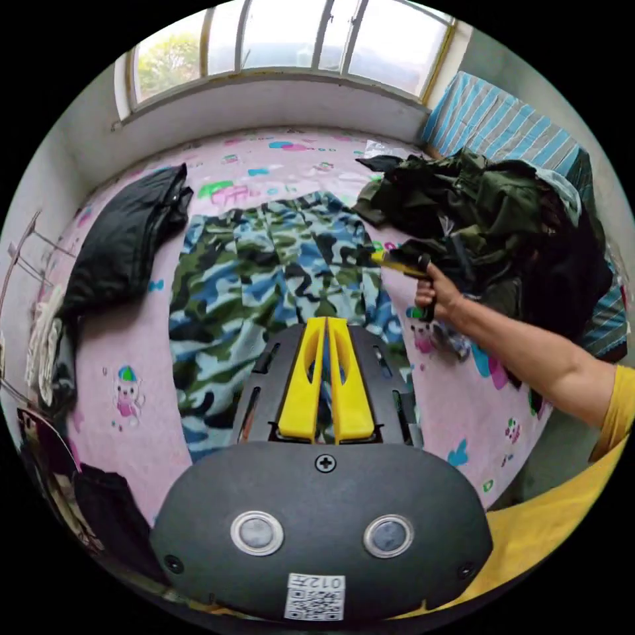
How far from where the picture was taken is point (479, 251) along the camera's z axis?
368mm
